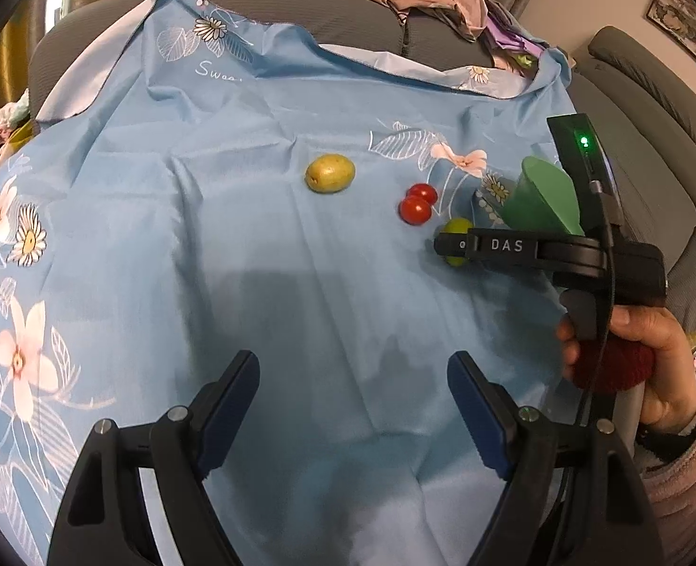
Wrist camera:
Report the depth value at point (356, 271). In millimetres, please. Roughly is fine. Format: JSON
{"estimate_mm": 219}
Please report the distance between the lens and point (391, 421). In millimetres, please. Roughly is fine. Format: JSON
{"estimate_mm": 163}
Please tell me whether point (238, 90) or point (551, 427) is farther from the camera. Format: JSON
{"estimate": "point (238, 90)"}
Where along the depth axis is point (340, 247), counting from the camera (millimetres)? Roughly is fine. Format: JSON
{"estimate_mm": 227}
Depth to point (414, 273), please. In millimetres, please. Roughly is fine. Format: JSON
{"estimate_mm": 232}
